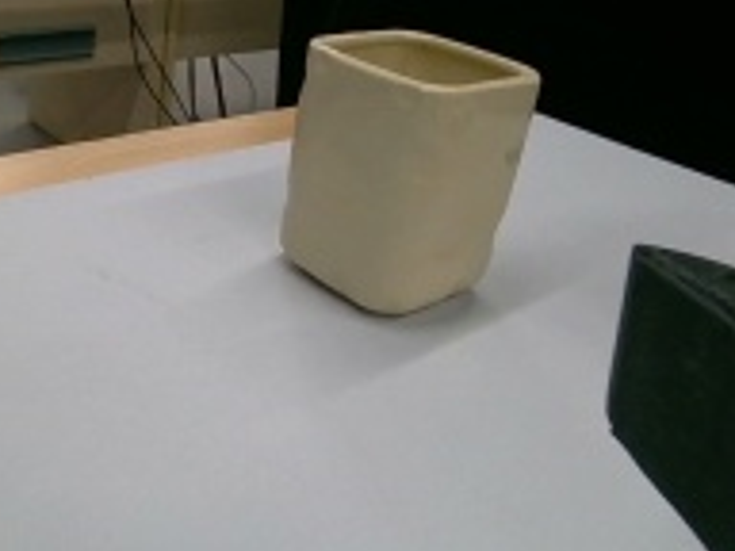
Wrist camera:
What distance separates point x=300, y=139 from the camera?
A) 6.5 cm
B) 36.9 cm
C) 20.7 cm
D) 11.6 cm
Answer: B) 36.9 cm
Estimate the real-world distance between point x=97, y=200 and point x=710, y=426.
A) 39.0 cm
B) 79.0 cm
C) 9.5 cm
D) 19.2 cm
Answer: A) 39.0 cm
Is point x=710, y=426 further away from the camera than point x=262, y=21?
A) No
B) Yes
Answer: A) No
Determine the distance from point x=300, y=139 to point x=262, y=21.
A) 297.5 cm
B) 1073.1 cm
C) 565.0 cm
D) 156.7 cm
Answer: D) 156.7 cm
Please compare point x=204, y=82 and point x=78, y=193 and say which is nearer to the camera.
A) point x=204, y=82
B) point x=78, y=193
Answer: B) point x=78, y=193
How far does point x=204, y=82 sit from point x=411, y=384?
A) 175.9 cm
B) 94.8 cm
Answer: A) 175.9 cm
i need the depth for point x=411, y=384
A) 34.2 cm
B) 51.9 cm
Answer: A) 34.2 cm
